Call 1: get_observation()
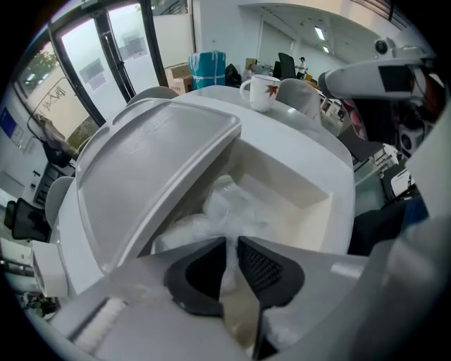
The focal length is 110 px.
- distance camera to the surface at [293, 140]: 21 centimetres
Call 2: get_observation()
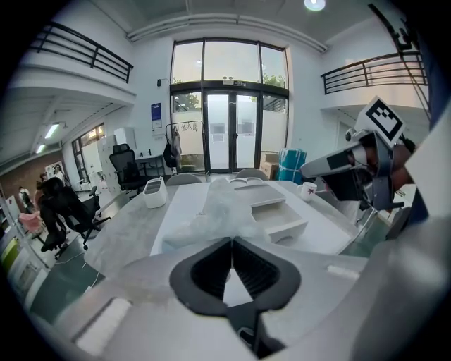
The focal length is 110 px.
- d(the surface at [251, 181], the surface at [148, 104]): 334 centimetres
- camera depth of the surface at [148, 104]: 199 centimetres
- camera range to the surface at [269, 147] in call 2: 301 centimetres
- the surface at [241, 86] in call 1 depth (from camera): 22 centimetres
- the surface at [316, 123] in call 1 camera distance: 27 centimetres
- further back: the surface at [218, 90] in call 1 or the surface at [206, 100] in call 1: The surface at [218, 90] in call 1
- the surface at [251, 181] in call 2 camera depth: 57 centimetres
